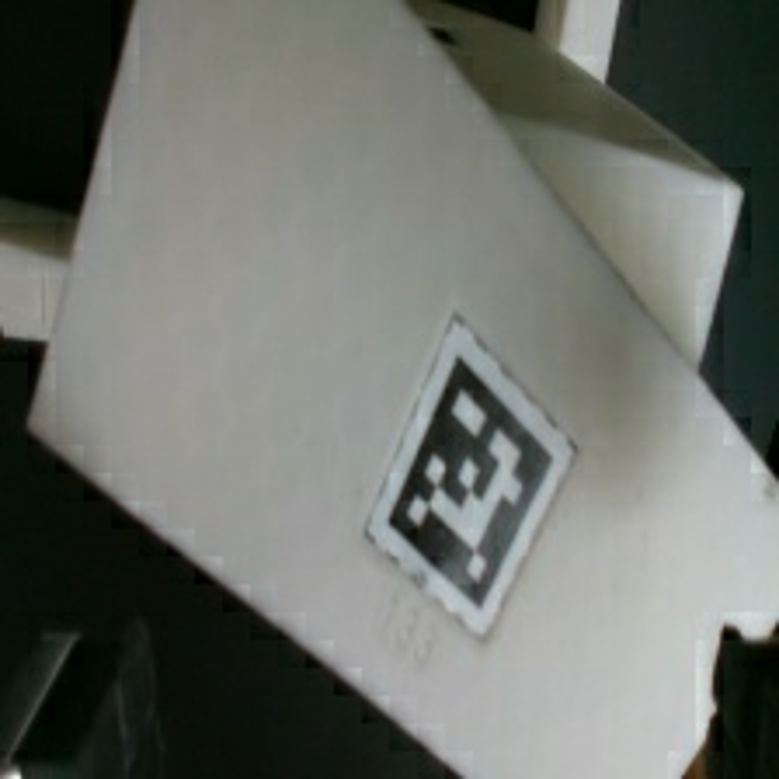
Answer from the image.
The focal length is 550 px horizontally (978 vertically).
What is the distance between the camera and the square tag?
Roughly 0.087 m from the viewpoint.
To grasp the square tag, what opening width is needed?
Around 0.024 m across.
